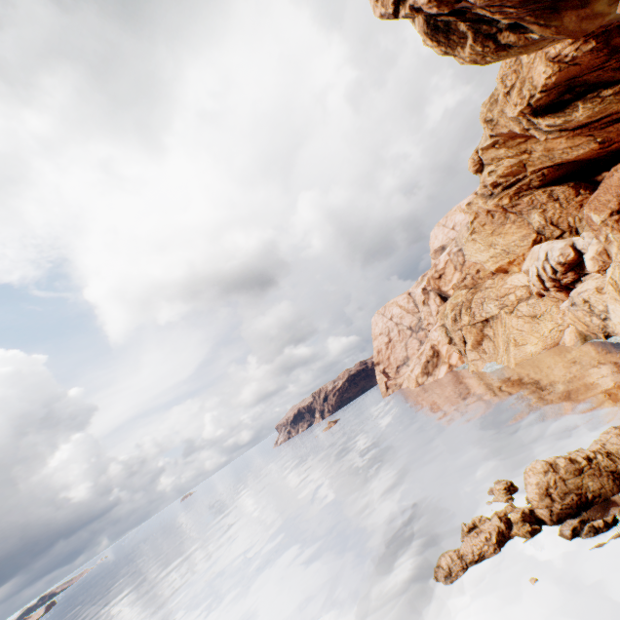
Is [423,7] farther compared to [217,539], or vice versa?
[217,539]

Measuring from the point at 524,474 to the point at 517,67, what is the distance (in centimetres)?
3616

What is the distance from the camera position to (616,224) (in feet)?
115

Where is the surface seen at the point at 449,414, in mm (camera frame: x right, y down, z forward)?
(21935, 16402, 48749)

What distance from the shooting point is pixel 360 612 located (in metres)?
21.9

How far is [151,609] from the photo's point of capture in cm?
5164

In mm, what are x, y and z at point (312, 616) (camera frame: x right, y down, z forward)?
(223, 24301, 24711)

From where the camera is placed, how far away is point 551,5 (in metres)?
12.5

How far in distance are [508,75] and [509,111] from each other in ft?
13.0

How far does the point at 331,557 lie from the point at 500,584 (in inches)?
743

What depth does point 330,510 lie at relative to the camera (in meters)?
42.9

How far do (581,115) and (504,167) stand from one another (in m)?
19.3

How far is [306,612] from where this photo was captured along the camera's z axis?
2563 cm

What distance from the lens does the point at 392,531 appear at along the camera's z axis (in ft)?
94.1

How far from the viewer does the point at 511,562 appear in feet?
59.5

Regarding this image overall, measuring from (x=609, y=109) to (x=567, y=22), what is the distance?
21706mm

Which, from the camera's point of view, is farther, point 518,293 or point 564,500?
point 518,293

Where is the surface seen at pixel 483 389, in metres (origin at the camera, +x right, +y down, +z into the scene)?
(27.88, 12.79, 50.12)

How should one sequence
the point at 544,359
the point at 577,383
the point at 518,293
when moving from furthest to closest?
1. the point at 518,293
2. the point at 544,359
3. the point at 577,383

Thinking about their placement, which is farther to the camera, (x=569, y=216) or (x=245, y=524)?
(x=245, y=524)

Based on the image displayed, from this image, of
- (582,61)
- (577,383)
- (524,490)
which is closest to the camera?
(524,490)

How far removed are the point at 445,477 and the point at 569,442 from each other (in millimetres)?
11798

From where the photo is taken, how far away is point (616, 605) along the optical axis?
13.2 metres
